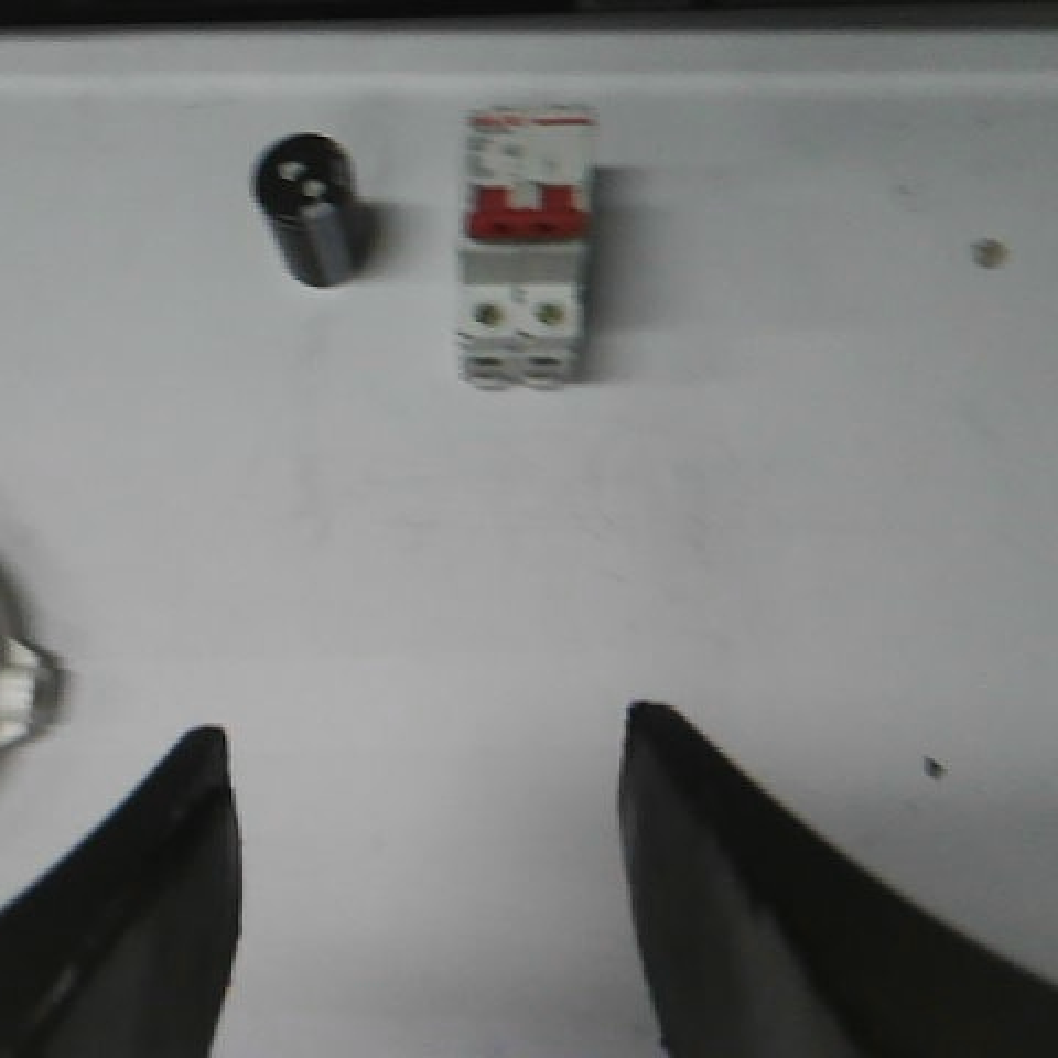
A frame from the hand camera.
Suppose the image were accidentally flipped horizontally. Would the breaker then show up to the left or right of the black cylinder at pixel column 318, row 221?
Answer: left
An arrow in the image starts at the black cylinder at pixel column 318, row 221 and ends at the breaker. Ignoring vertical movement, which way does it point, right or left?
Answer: right
